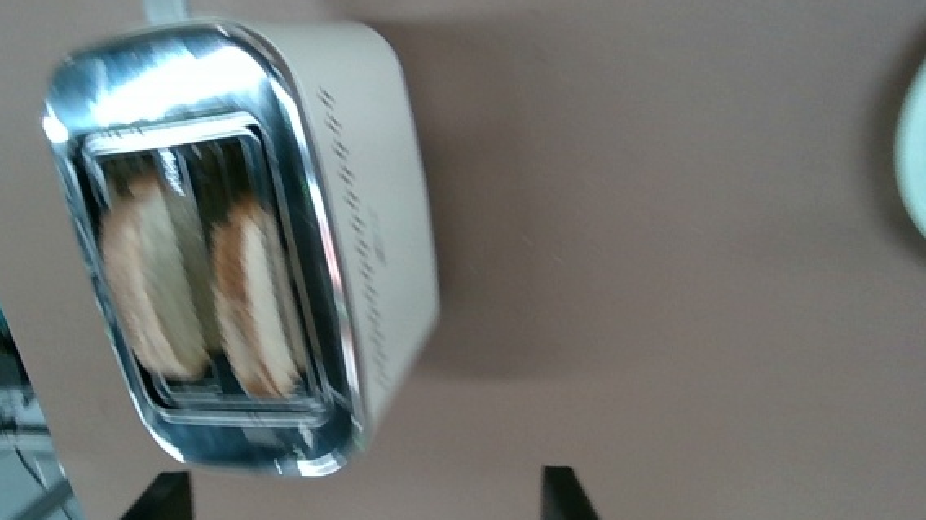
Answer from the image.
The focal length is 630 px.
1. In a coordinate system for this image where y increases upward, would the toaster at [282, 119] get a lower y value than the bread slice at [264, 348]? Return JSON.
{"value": "no"}
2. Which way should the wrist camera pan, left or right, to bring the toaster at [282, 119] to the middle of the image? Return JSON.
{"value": "left"}
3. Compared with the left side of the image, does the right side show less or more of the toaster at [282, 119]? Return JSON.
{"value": "less"}
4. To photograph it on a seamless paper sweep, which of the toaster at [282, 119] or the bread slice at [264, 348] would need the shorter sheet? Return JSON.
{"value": "the bread slice"}
